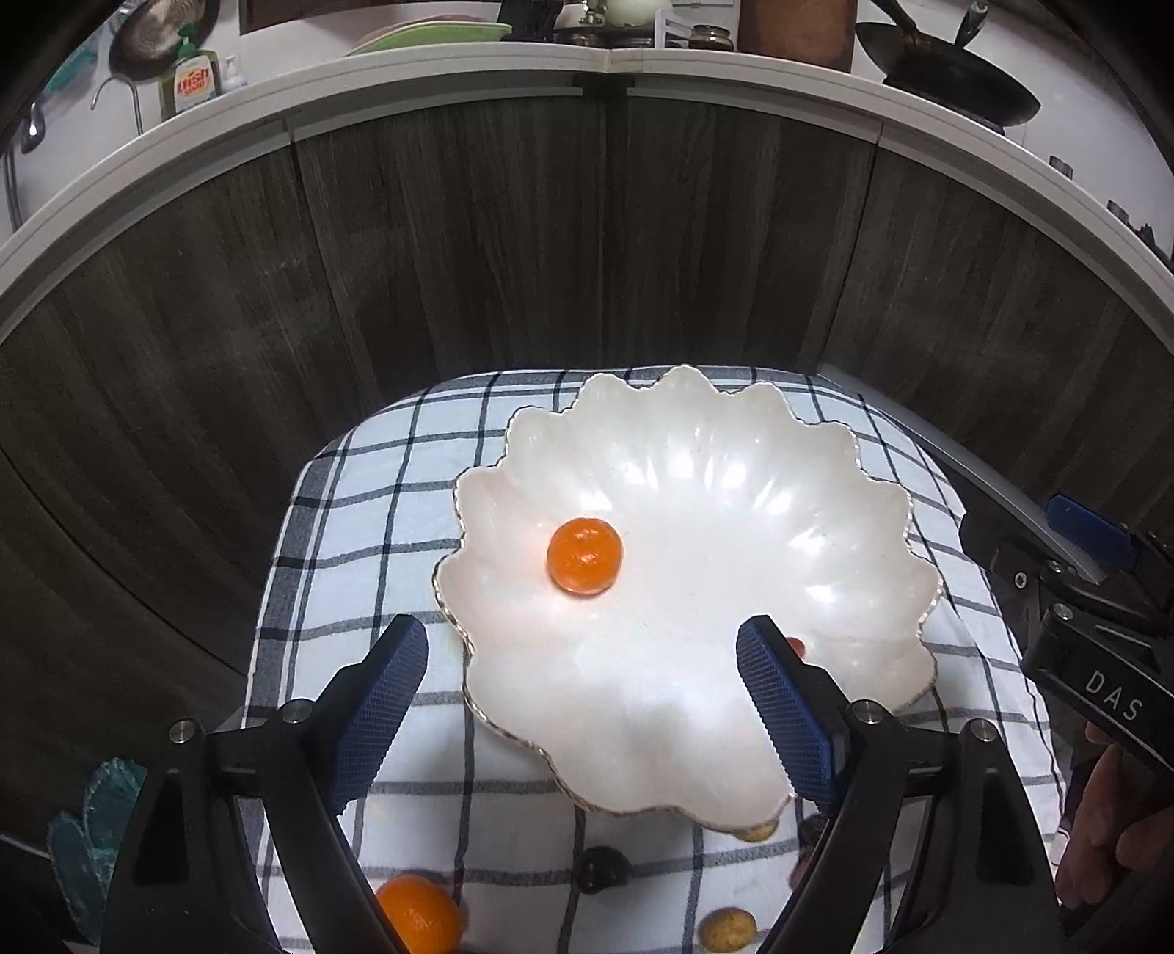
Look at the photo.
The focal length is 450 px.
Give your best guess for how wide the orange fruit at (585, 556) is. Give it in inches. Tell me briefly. For the orange fruit at (585, 556), the width is 1.7 inches.
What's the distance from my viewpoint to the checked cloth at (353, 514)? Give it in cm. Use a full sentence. In camera coordinates, the checked cloth at (353, 514) has a depth of 31.0 centimetres.
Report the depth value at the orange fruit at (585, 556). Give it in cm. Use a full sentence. In camera coordinates, the orange fruit at (585, 556) has a depth of 25.2 centimetres.
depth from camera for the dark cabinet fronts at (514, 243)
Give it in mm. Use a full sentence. Measured from the camera, the dark cabinet fronts at (514, 243) is 532 millimetres away.
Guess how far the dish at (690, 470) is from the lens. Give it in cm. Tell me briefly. The dish at (690, 470) is at a depth of 31.9 centimetres.
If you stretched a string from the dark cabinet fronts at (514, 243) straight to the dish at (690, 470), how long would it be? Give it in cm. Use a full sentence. Measured point to point, the dark cabinet fronts at (514, 243) and the dish at (690, 470) are 42.2 centimetres apart.
